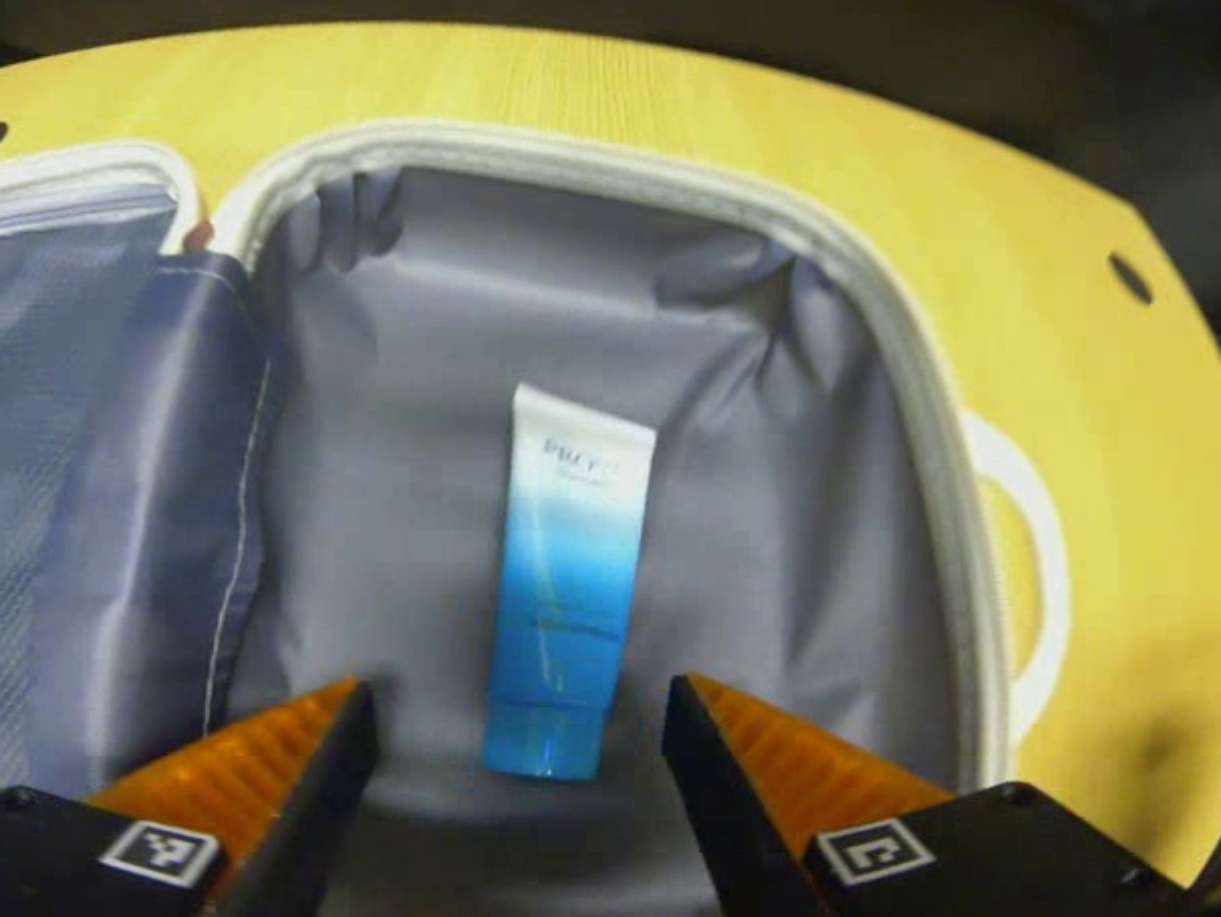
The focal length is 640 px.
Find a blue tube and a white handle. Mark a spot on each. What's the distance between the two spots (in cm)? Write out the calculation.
Blue tube: at (579, 450), depth ≈ 18.8 cm
White handle: at (998, 454), depth ≈ 22.8 cm
Gap in the image plane ≈ 19.1 cm
Depth gap = 22.8 - 18.8 = 4.0 cm
Total distance = √(gap in the image plane² + depth gap²) = √(19.1² + 4.0²) = 19.5 cm
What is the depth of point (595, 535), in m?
0.173
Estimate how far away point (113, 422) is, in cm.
11.5
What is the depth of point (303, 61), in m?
0.297
